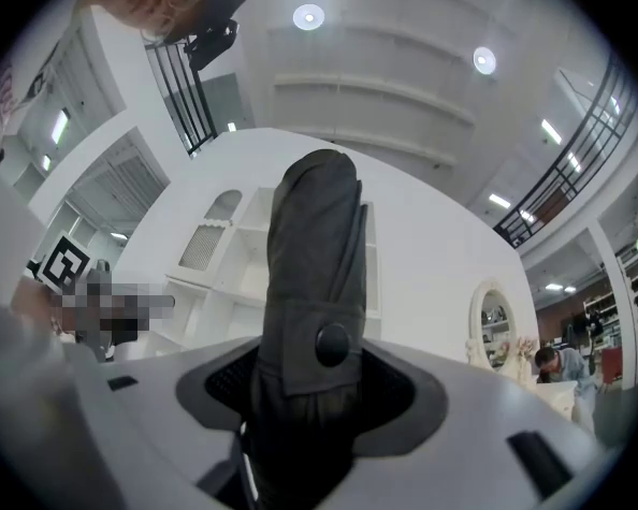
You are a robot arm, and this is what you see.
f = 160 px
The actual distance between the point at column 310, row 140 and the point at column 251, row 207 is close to 151 cm.
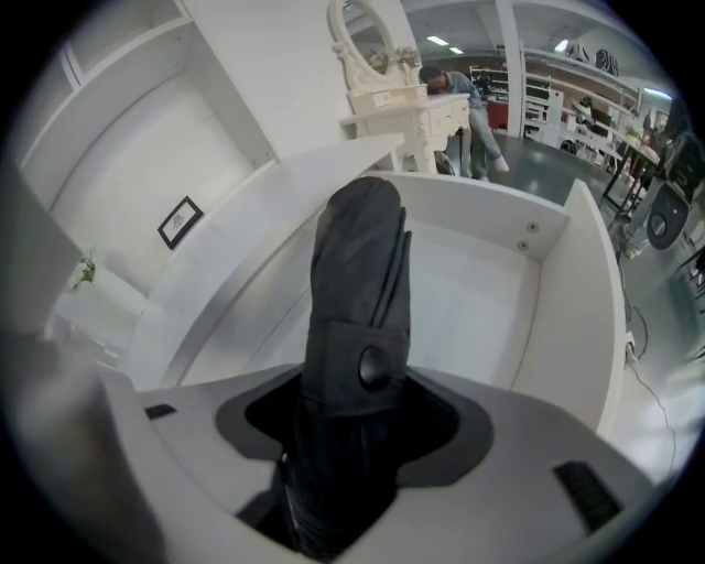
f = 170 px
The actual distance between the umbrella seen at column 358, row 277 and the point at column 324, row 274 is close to 2 cm.
